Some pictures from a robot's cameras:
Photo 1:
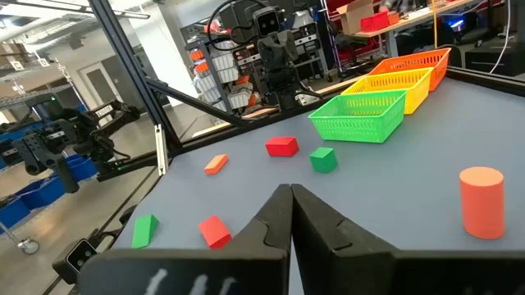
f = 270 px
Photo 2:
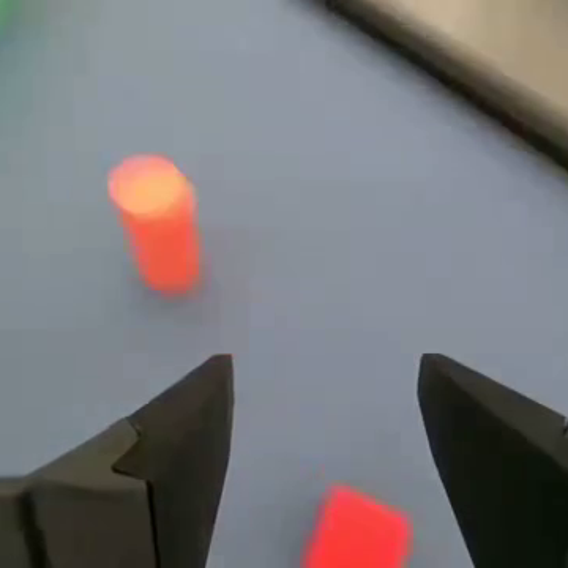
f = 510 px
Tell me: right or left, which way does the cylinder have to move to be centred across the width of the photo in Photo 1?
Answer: Left.
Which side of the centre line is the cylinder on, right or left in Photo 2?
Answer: Left.
